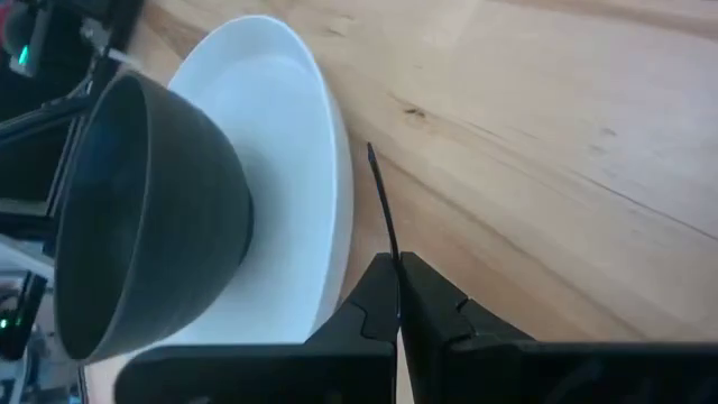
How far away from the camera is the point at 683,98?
10.1 centimetres

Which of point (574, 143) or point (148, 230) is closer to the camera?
point (574, 143)

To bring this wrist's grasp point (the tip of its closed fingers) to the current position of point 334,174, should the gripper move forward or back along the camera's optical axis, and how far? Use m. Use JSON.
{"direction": "forward", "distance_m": 0.040}

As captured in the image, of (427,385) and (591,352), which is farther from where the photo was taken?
(427,385)

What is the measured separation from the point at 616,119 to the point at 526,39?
45 mm

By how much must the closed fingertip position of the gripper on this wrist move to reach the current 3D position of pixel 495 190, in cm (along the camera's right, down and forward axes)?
(3.9, -2.4, 2.4)

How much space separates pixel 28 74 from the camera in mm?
717

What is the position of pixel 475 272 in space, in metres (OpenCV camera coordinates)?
(0.042, 0.025, 0.133)

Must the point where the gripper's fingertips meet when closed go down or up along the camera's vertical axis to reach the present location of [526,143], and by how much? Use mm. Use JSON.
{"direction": "up", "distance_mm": 40}

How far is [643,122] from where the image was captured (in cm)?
10.6

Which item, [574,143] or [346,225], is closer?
[574,143]

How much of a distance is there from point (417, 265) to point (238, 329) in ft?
0.54

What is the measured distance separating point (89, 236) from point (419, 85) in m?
0.23

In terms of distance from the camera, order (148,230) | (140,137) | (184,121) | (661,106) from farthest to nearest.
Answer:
(140,137) > (184,121) > (148,230) > (661,106)

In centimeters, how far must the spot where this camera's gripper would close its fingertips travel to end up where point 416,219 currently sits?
4.8

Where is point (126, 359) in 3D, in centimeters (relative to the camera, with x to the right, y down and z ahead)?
(-21.7, 14.3, 33.5)

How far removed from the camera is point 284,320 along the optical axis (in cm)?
19.4

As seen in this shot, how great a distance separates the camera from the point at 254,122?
9.63 inches

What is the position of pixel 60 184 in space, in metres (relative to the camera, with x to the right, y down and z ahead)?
(-0.480, -0.032, 0.579)

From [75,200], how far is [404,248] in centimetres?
22.1

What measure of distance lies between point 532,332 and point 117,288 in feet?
0.78

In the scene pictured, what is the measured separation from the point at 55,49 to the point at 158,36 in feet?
1.64

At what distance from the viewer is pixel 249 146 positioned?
246 mm

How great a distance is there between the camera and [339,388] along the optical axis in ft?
0.12

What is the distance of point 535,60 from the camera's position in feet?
0.43

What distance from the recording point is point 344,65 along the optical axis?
0.20 m

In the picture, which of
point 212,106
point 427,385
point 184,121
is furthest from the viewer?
point 212,106
